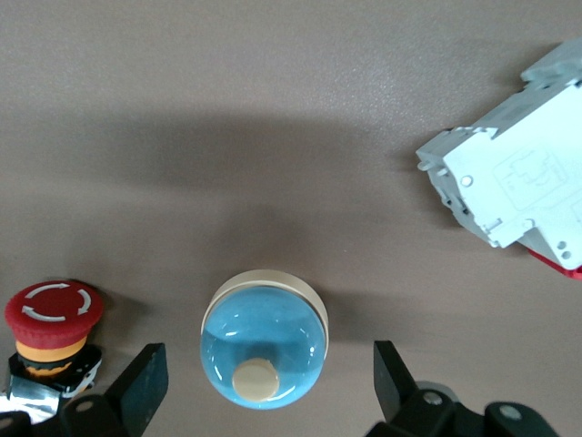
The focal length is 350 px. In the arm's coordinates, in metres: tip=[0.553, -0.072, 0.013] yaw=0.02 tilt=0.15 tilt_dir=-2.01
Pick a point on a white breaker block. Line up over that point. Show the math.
White breaker block: pixel (506, 172)
Spot straight below the gripper: (269, 348)
Error right in the image ≈ 0.090 m
Error up in the image ≈ 0.083 m
Image right, in the arm's axes = (cos(yaw), sin(yaw)) = (cos(0.02), sin(0.02)) = (1.000, 0.020)
Image up, in the arm's axes = (-sin(yaw), cos(yaw)) = (-0.020, 1.000)
Move = error right × image right + error up × image up = 0.090 × (1.000, 0.020) + 0.083 × (-0.020, 1.000) = (0.088, 0.085) m
Target = tip + move = (0.553, -0.072) + (0.088, 0.085) = (0.641, 0.013) m
Distance to move = √(0.088² + 0.085²) = 0.122 m
Lined up before the move (within 0.02 m)? 0.122 ≥ 0.02, so no
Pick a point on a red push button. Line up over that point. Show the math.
Red push button: pixel (51, 314)
Spot straight below the gripper: (269, 348)
Error right in the image ≈ -0.098 m
Error up in the image ≈ 0.020 m
Image right, in the arm's axes = (cos(yaw), sin(yaw)) = (cos(0.02), sin(0.02)) = (1.000, 0.020)
Image up, in the arm's axes = (-sin(yaw), cos(yaw)) = (-0.020, 1.000)
Move = error right × image right + error up × image up = -0.098 × (1.000, 0.020) + 0.020 × (-0.020, 1.000) = (-0.098, 0.018) m
Target = tip + move = (0.553, -0.072) + (-0.098, 0.018) = (0.455, -0.054) m
Distance to move = √((-0.098)² + 0.018²) = 0.100 m
Lined up before the move (within 0.02 m)? 0.100 ≥ 0.02, so no
